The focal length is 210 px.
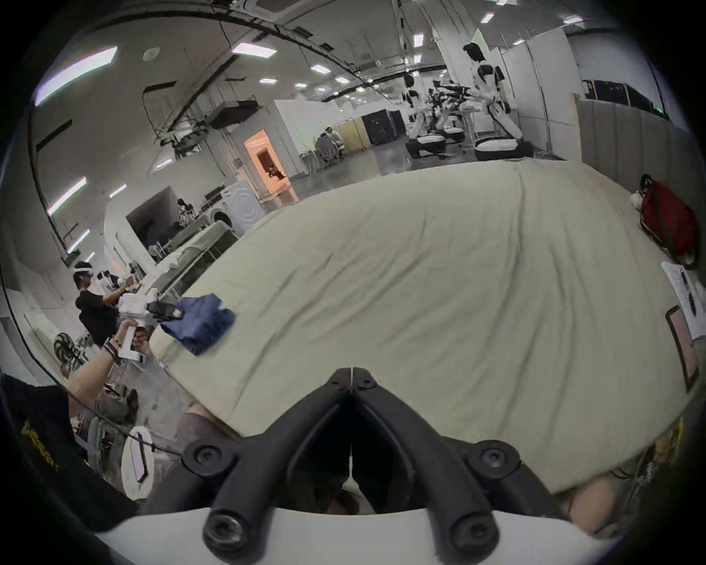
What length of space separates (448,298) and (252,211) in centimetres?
303.6

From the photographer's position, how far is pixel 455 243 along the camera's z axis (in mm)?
383

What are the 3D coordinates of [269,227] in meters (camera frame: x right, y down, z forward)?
(-0.432, -0.284, 1.002)

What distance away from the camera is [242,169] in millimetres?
6421

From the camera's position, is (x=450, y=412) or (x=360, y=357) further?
(x=360, y=357)

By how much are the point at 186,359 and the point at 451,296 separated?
24.15 inches

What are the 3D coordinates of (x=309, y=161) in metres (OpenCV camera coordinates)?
(-1.492, -4.116, 6.208)

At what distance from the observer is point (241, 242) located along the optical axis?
40.49 inches

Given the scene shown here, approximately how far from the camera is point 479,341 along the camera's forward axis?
0.223m

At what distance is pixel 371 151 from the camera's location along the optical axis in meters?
5.810

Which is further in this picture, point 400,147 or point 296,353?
point 400,147

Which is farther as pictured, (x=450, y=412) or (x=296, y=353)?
(x=296, y=353)

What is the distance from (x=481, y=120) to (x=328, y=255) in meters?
4.926

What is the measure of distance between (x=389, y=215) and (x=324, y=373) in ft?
1.544

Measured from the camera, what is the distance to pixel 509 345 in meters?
0.201

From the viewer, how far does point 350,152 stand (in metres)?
6.867

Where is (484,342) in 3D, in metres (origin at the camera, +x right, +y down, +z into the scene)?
(0.164, 0.074, 0.220)

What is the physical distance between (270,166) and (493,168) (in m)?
7.942

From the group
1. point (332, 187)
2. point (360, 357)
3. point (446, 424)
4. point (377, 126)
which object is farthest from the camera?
point (377, 126)

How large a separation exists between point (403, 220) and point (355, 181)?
3233mm

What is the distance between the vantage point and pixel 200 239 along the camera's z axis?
1.588 meters

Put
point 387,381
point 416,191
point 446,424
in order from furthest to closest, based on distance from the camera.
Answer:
1. point 416,191
2. point 387,381
3. point 446,424

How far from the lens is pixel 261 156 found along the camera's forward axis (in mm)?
6326
